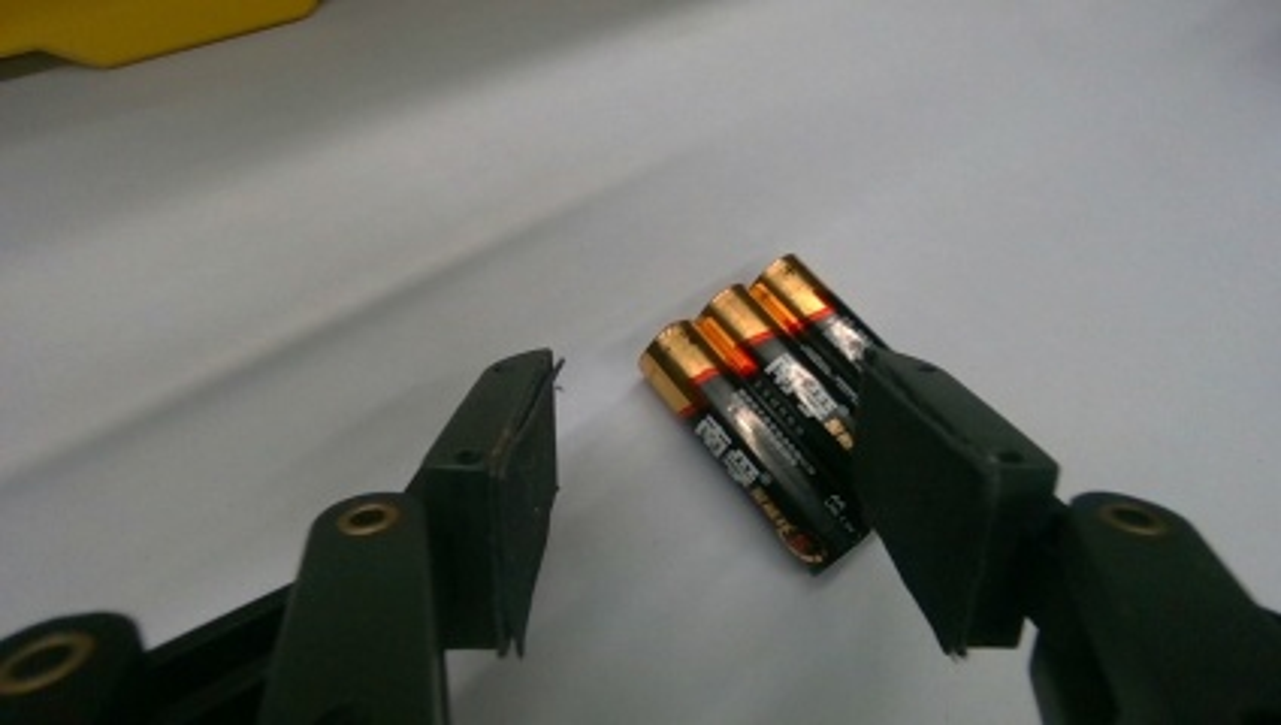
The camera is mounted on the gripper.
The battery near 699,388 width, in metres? Looks like 0.012 m.
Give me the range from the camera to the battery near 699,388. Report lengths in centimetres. About 12.0 cm from the camera.
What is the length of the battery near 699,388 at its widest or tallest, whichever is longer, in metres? Around 0.050 m long.
